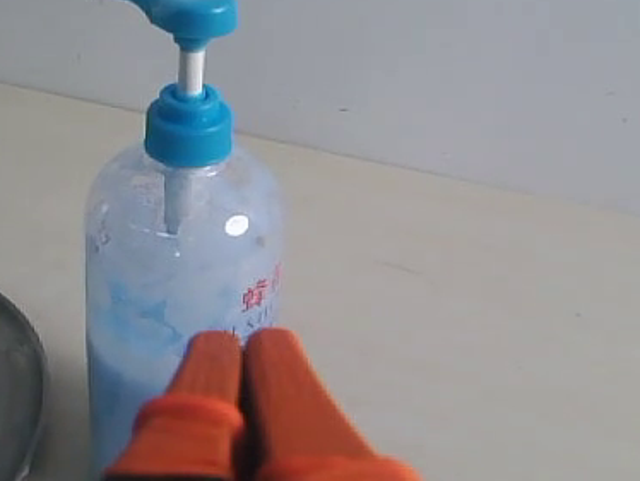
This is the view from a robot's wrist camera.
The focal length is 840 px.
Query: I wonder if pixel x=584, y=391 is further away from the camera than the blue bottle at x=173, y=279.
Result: Yes.
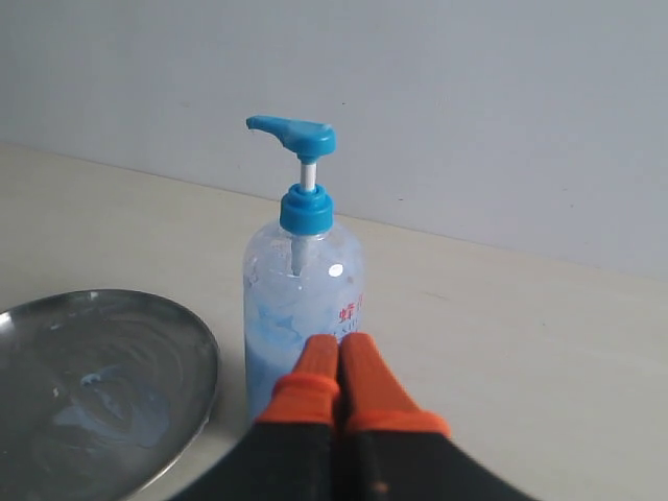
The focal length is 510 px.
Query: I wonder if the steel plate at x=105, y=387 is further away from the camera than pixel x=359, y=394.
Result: Yes.
